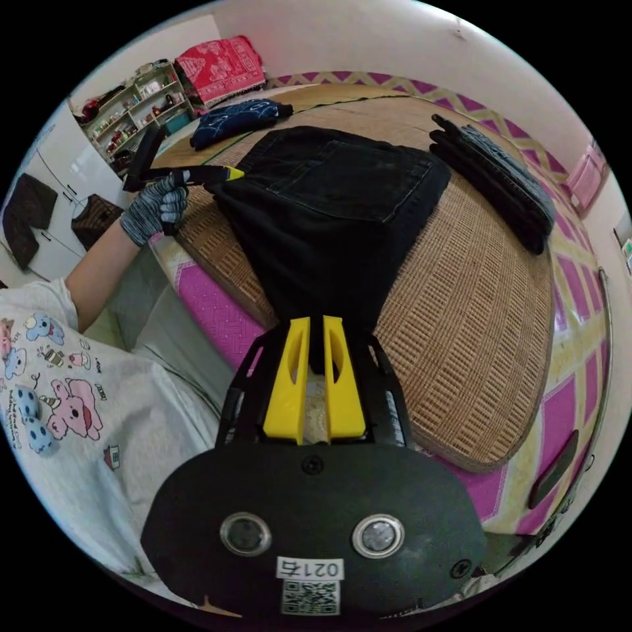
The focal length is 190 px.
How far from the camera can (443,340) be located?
184mm

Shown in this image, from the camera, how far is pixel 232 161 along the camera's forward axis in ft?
1.269
